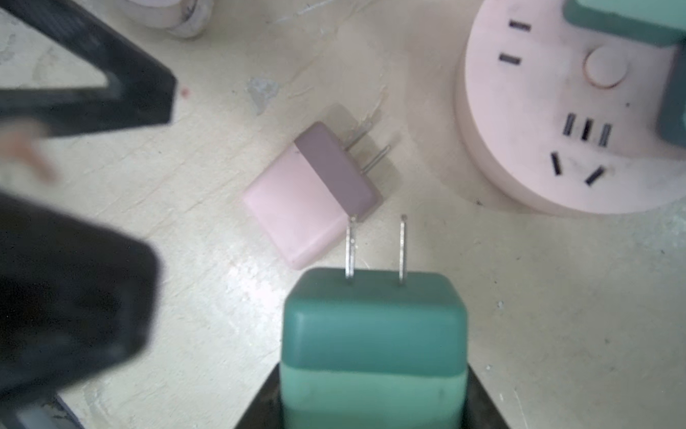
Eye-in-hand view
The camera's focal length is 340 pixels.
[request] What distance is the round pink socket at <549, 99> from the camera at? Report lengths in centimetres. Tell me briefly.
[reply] The camera is 11.9 cm from the round pink socket at <549, 99>.
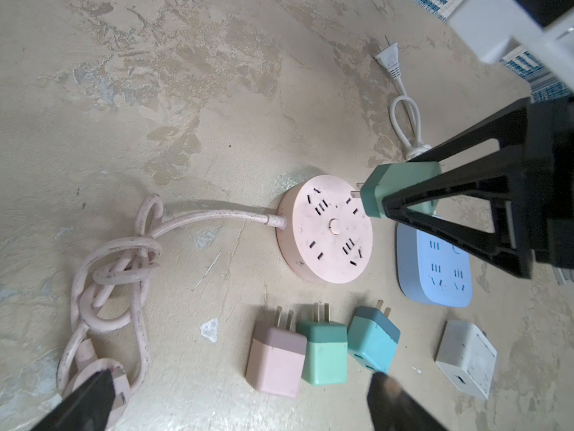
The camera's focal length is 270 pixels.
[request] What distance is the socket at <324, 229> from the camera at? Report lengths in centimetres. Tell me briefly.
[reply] The camera is 27.0 cm from the socket at <324, 229>.
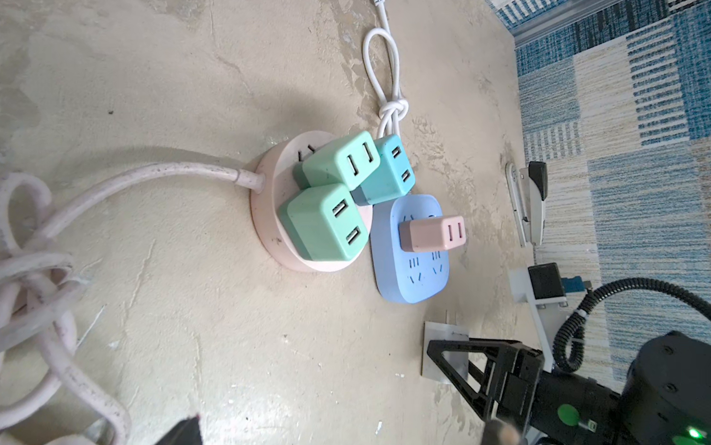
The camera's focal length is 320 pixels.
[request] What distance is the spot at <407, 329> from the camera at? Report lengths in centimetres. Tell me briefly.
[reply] The camera is 34.9 cm from the spot at <407, 329>.
